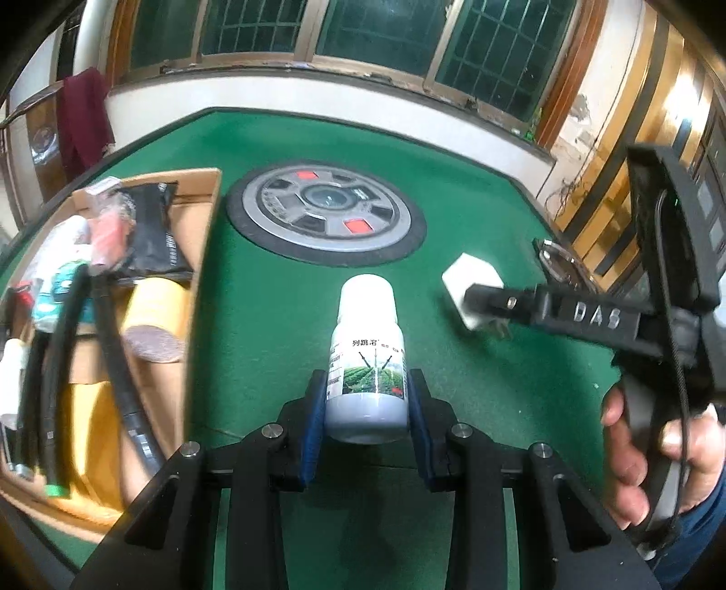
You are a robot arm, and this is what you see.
Query: How far away does the round silver dial panel @ x=327, y=211 sit from the point where this was shot?
Result: 0.28 m
Query: Okay, the white bottle @ x=368, y=359 versus the green table @ x=454, y=204: which one's closer to the camera?
Result: the white bottle
Query: Could you estimate how far the adapter @ x=468, y=279 is from the camera?
Result: 0.19 m
Query: How far off is the cardboard box @ x=200, y=254 from whoever took this picture?
Result: 0.16 m
Query: Between pixel x=264, y=228 and pixel x=355, y=74, how much farther out is the latter?
Result: 0.68 m
Query: Which one's further back, pixel x=386, y=517 or pixel x=223, y=170?
Result: pixel x=223, y=170
